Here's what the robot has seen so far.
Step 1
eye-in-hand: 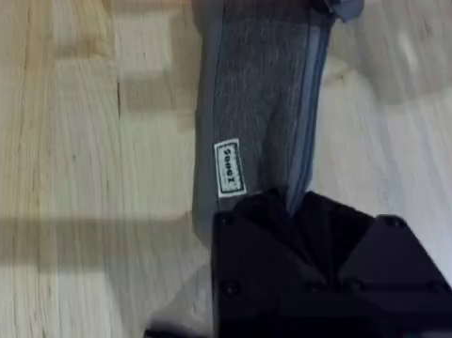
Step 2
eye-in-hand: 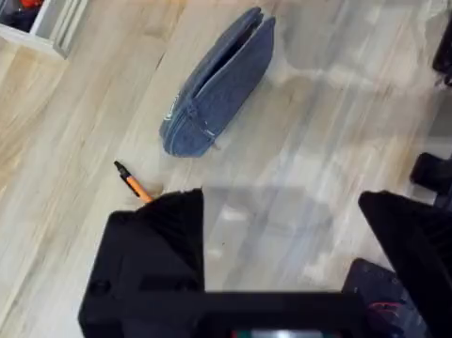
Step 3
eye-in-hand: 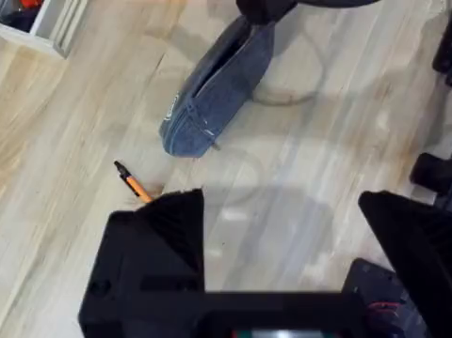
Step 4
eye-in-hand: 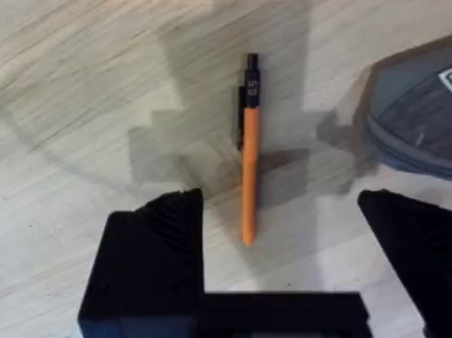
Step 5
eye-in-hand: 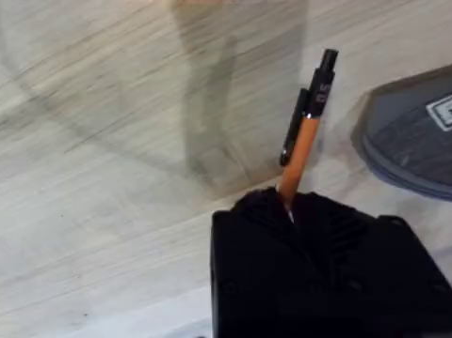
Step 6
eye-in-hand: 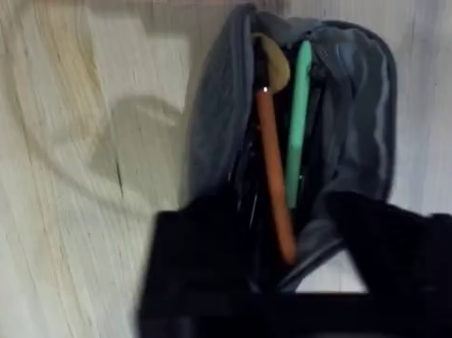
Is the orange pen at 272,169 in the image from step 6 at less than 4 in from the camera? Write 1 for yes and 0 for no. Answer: 0
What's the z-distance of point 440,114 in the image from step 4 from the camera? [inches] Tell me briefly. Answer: 7.5 in.
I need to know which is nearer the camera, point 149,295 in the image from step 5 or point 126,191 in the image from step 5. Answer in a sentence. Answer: Point 126,191 in the image from step 5 is in front.
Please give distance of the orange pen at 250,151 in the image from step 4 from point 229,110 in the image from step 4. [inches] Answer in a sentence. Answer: They're about 1.2 in apart.
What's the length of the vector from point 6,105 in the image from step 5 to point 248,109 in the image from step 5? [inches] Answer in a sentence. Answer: It comes to 6.9 in.
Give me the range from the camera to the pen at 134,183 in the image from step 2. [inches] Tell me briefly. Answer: 19.6 in.
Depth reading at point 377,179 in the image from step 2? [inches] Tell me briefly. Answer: 19.8 in.
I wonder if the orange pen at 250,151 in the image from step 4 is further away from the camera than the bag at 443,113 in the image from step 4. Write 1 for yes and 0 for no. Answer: 1
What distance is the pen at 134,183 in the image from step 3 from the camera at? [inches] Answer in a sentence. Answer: It's roughly 19.6 in from the lens.
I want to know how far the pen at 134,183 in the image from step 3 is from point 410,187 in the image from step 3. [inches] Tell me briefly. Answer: Roughly 15.6 in in a straight line.
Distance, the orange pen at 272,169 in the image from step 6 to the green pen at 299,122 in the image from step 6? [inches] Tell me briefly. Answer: Roughly 1.5 in.
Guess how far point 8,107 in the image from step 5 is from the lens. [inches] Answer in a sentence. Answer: I'd estimate 9.4 in.
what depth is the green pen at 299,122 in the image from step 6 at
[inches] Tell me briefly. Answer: Around 9.2 in.
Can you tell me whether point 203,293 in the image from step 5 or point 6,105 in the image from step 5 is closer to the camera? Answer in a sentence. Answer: It's point 6,105 in the image from step 5.
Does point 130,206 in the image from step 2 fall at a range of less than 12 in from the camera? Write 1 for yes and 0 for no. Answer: 0
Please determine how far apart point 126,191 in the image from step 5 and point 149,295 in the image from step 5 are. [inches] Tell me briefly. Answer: About 5.0 in, straight-line.
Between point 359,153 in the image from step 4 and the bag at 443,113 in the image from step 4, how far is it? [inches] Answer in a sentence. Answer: It comes to 2.8 in.
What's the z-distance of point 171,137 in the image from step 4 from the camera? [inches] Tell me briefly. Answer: Approximately 9.2 in.
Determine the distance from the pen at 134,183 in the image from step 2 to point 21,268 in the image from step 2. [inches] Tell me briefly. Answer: Best guess: 8.3 in.
